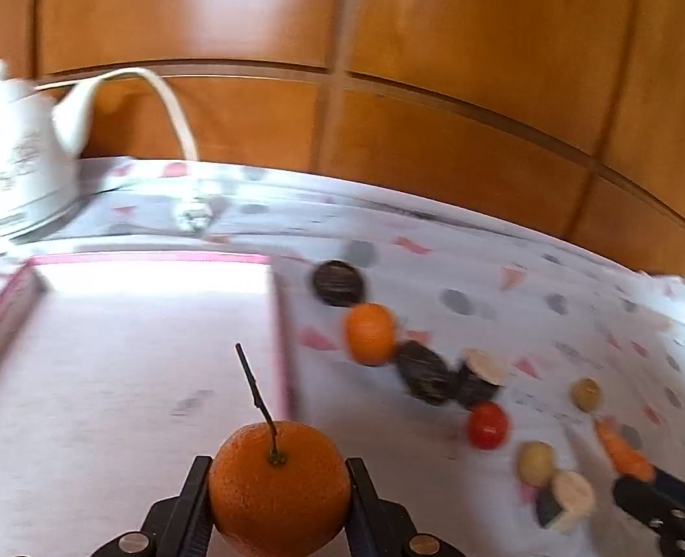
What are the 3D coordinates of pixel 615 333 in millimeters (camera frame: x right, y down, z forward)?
(341, 45, 405)

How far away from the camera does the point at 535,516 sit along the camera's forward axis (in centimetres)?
18.1

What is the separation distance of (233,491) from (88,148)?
0.507 meters

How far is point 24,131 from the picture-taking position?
0.265 meters

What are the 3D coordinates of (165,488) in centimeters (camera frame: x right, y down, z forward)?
(-7.8, 9.2, 14.6)

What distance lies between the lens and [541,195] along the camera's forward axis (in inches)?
20.48

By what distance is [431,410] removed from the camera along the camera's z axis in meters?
0.234

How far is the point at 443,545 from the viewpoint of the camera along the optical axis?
70 mm

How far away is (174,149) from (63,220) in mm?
165

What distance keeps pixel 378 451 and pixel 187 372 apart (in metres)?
0.116

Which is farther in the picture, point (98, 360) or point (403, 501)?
point (98, 360)

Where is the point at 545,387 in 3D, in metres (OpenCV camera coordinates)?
(0.171, 0.079, 0.289)

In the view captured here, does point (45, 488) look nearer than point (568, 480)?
Yes

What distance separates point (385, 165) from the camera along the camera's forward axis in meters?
0.492

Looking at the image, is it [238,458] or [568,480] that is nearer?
[238,458]

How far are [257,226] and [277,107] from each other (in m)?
0.164

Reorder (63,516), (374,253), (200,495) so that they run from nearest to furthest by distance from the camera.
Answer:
(200,495)
(63,516)
(374,253)

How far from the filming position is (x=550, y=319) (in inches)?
14.99

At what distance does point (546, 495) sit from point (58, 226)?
0.474 meters

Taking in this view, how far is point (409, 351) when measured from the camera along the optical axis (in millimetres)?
233

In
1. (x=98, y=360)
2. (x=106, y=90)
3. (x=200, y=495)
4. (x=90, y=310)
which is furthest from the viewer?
(x=106, y=90)

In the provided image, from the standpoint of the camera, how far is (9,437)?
0.455 feet

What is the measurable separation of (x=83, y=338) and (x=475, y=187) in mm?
483
